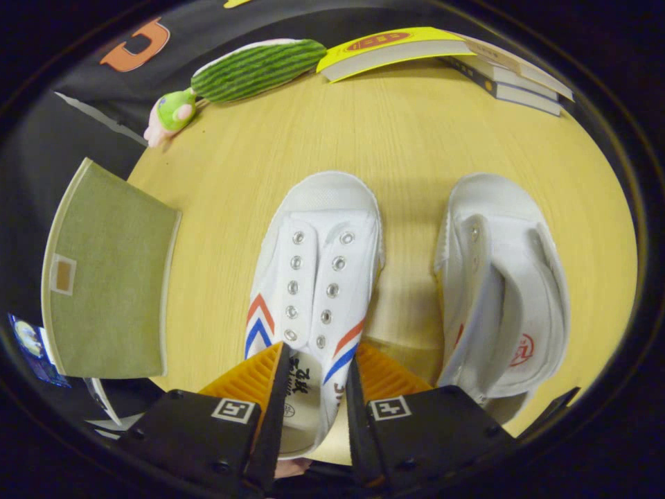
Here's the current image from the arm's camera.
the depth at the spot at pixel (381,91)?
A. 39.8cm B. 25.2cm
Answer: B
the depth at the pale wooden table near (416,138)?
A. 42.8cm B. 20.6cm C. 4.8cm D. 9.9cm
Answer: B
the depth at the spot at pixel (285,104)?
A. 30.0cm B. 42.3cm C. 59.6cm D. 21.3cm
Answer: A
the depth at the spot at pixel (424,193)?
A. 11.1cm B. 18.4cm
Answer: B
